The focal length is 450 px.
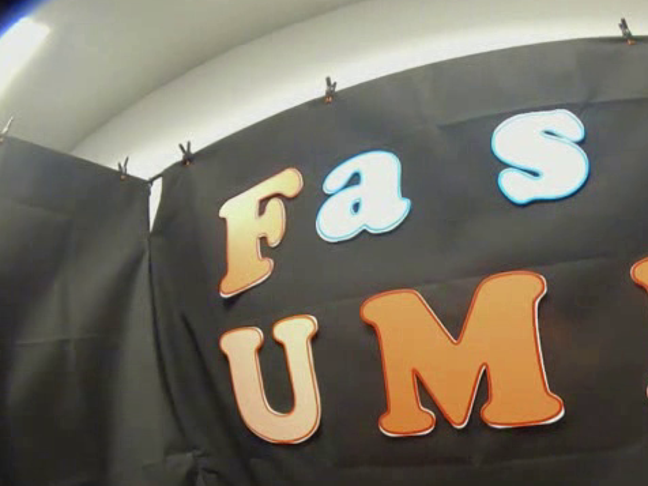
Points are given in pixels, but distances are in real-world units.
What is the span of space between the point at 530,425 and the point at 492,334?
0.219m

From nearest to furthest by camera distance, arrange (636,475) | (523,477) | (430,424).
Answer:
1. (636,475)
2. (523,477)
3. (430,424)

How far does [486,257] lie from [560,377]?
31.5cm

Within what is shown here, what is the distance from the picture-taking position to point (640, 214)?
2.365ft

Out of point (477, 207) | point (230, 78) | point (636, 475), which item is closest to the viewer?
point (636, 475)

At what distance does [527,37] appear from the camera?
1.084m

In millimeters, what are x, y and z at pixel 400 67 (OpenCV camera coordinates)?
(163, -614, 1261)

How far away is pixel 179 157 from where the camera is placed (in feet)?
5.618

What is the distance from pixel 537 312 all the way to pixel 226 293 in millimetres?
862

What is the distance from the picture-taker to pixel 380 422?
2.898ft

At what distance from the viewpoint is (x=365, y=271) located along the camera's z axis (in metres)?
1.017

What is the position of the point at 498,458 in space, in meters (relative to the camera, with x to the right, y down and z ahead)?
(0.315, 0.474, 0.712)

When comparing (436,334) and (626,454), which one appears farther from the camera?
(436,334)

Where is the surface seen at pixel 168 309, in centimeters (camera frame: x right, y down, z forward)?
(-54.2, 20.7, 144.4)

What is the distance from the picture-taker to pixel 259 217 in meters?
1.296

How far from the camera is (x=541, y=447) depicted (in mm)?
673

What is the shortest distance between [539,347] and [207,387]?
990mm

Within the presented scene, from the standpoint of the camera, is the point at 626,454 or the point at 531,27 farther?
the point at 531,27

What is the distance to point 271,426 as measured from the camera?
42.35 inches

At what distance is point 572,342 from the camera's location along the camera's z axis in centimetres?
70.6

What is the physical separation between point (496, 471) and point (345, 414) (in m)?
0.373

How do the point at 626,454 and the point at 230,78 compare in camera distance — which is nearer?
the point at 626,454

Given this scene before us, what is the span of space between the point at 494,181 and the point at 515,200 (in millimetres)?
74
